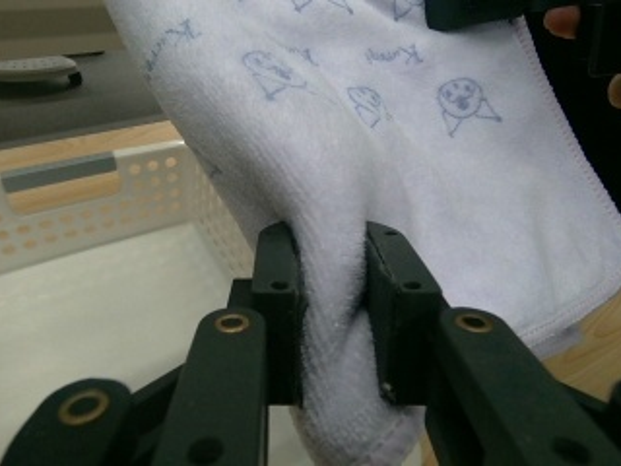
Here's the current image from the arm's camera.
true distance the cloth seen at (414,144) to the basket seen at (57,280) (centimetres)	29.5
the surface at (179,307) z-depth (centimetres)	31.8
dist the surface at (391,251) to the surface at (594,381) (centimetres)	34.0
measured distance the surface at (202,296) to the surface at (179,307) (centimetres)	2.1
the surface at (391,251) distance from lens (centimetres)	8.8
viewer distance to the surface at (497,270) (centimetres)	14.7
distance the surface at (513,134) to the surface at (497,270) (centimetres)	7.1
